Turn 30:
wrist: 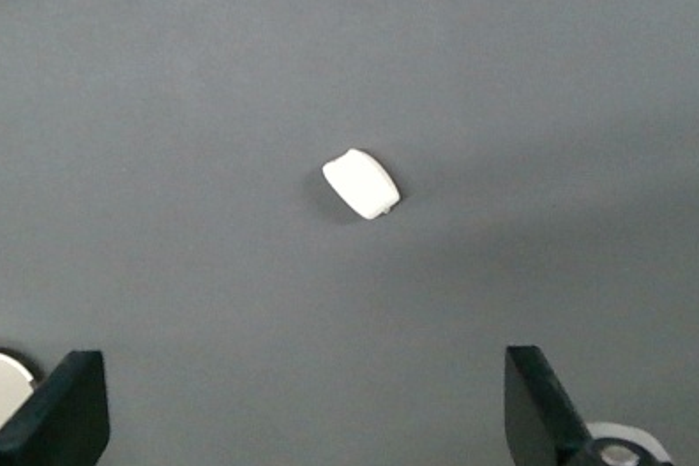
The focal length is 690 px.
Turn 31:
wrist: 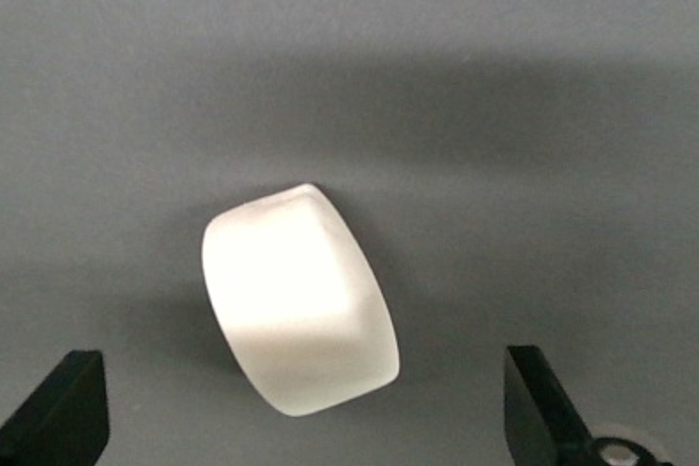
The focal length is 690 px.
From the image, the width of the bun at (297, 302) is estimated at 41 millimetres.
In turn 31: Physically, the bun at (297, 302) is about 58 millimetres in length.
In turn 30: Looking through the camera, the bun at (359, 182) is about 550 millimetres away.
